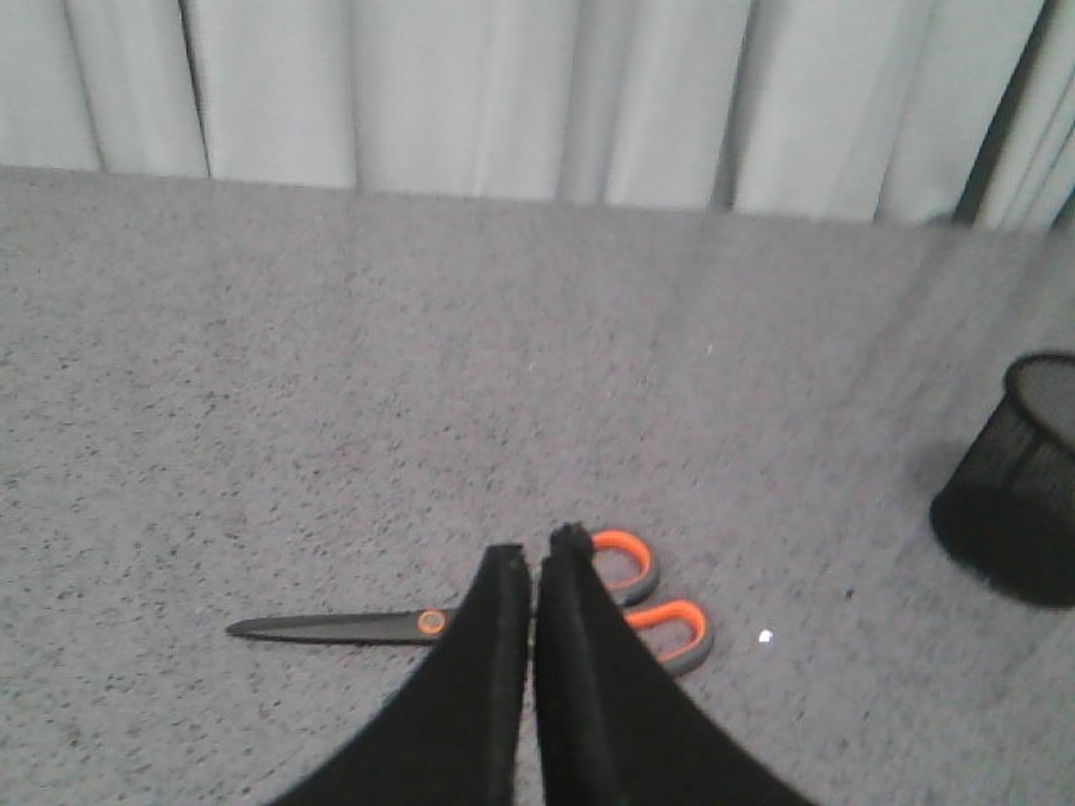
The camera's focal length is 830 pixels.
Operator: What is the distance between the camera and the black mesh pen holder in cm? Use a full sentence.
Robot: The photo places the black mesh pen holder at a depth of 39.0 cm.
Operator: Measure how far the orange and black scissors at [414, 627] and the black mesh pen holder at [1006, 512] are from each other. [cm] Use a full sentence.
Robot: A straight line from the orange and black scissors at [414, 627] to the black mesh pen holder at [1006, 512] would be 27.7 cm long.
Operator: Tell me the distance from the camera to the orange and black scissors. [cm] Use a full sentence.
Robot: From the lens, the orange and black scissors is about 34.3 cm away.
